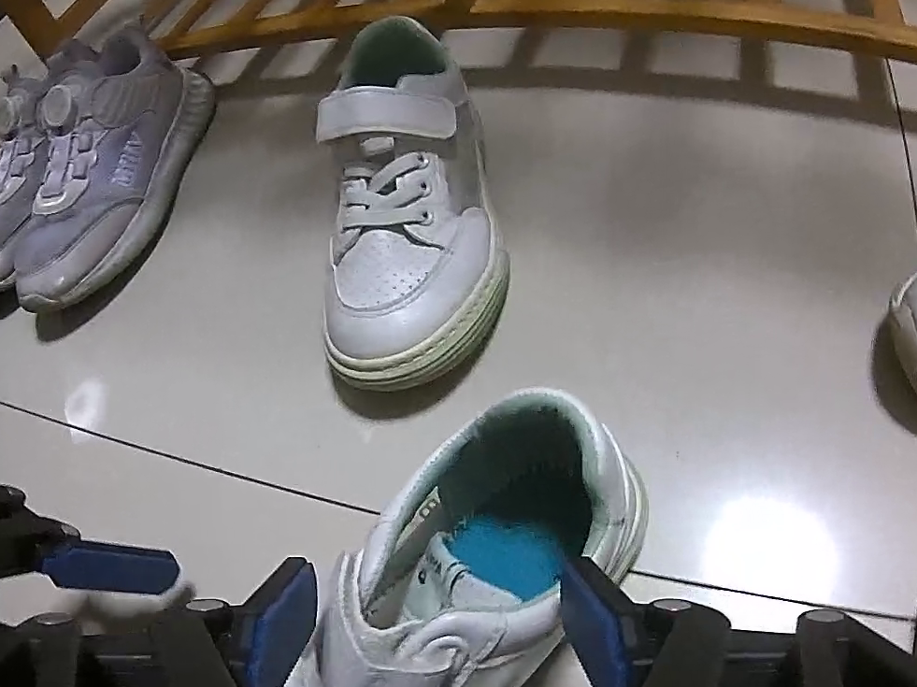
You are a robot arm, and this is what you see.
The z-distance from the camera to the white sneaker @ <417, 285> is 26.6 centimetres.
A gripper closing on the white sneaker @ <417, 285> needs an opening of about 6.4 centimetres.
